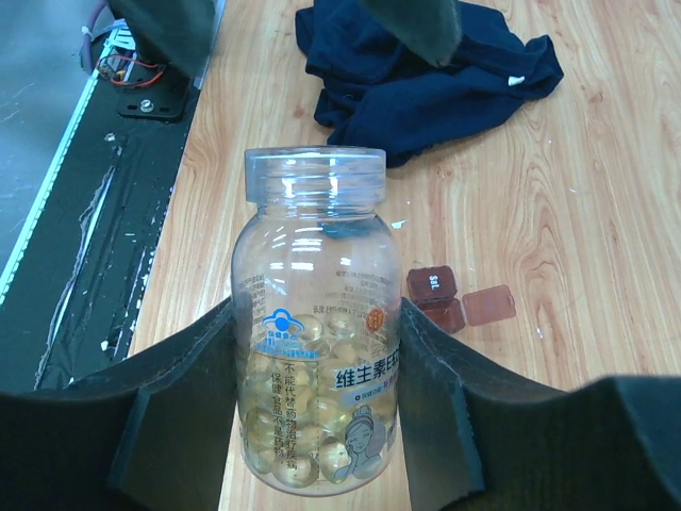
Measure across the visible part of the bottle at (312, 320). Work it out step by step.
Real span ≈ 4.4 cm
Endpoints: (236, 320), (398, 320)
Span in the image = 398 - 236 = 162 px
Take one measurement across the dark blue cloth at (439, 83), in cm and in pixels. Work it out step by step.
Real span ≈ 26.7 cm
Endpoints: (324, 83), (557, 83)
Span in the image = 557 - 324 = 233 px
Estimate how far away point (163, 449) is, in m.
0.08
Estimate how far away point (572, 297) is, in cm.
37.7
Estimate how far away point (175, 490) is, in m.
0.08
